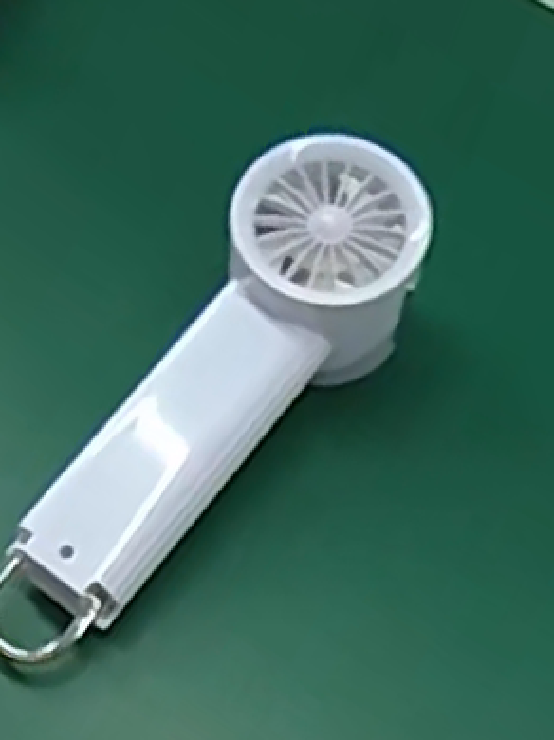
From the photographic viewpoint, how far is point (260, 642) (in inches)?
15.12

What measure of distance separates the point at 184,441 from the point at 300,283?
0.062 meters

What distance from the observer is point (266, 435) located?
410 mm

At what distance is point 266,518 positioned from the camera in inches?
15.73

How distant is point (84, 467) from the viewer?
38.8 centimetres

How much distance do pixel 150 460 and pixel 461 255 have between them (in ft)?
0.538

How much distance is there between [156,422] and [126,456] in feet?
0.049

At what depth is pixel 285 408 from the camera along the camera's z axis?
1.352 feet

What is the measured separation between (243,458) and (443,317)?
106 mm

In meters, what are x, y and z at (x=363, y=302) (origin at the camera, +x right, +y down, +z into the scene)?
(0.027, -0.021, 0.403)

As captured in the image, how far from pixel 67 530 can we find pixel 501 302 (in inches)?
7.52

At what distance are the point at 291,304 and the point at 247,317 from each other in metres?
0.015

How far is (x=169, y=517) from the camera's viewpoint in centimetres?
39.0

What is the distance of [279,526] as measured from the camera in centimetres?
39.9

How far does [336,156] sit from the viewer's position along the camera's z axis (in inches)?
16.13

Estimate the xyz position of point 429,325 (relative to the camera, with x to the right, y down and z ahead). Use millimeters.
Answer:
(55, -16, 462)

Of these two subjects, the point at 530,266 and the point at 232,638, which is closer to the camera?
the point at 232,638

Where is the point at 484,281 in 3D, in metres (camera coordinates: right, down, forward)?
(0.078, -0.033, 0.480)

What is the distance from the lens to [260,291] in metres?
0.407

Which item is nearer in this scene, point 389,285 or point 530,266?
point 389,285
